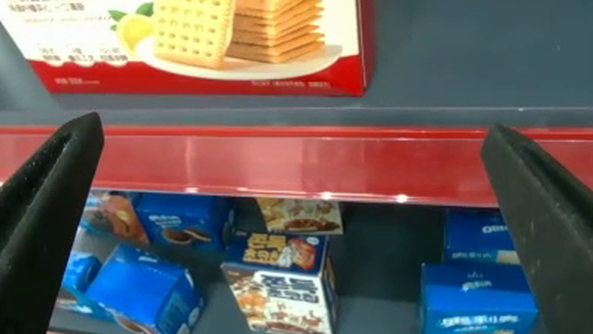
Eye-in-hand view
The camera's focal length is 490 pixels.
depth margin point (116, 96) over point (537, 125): 4.9 cm
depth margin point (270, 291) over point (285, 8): 29.2 cm
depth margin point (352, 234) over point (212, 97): 39.4 cm
